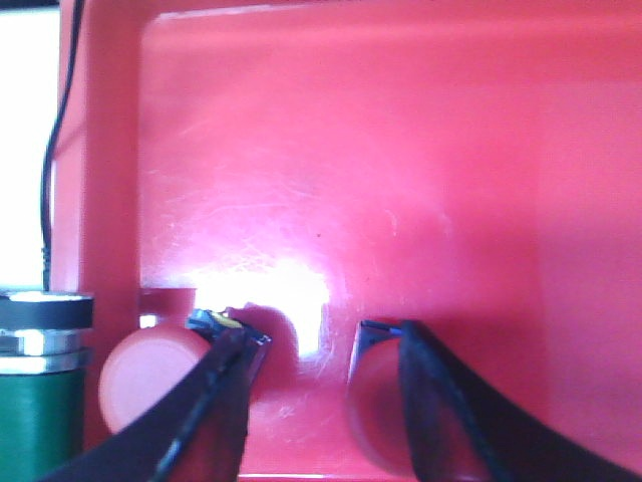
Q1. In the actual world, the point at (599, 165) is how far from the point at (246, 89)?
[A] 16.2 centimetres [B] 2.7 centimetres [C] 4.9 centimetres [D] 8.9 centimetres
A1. A

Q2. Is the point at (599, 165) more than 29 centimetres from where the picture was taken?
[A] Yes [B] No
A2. B

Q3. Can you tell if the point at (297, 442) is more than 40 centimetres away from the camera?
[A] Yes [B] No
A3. B

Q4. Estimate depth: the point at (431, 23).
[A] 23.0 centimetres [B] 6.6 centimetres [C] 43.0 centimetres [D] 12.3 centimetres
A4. A

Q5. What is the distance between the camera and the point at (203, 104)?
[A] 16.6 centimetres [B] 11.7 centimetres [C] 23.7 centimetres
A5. C

